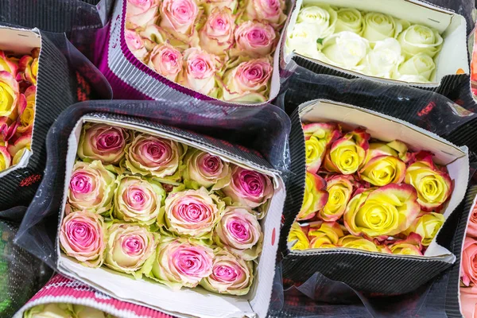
Find the distance between the yellow rose seen at column 381, row 211 and the camera. (Unit: cm) Just the number. -> 83.5
The white cardboard box seen at column 413, row 142 — depth (cm)? Just the number. -> 87.4
depth from camera for the bunch of pink roses seen at column 163, row 211
(Unit: cm) Just the number. -> 78.0
